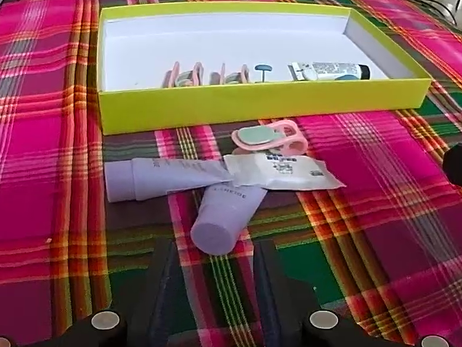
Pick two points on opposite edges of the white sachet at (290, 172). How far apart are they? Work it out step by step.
True size ≈ 6.7 cm
Edge pixels: (227, 169), (333, 175)
Apparent size = √((333 - 227)² + (175 - 169)²) = 106 px
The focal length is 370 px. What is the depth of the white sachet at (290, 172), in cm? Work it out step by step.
Distance from the camera = focal length · true size / apparent size = 370 · 6.7 / 106 = 23.4 cm
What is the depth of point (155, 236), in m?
0.19
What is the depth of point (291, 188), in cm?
21.3
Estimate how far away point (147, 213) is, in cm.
20.1
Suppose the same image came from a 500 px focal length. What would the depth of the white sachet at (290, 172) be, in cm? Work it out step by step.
Distance from the camera = focal length · true size / apparent size = 500 · 6.7 / 106 = 31.6 cm
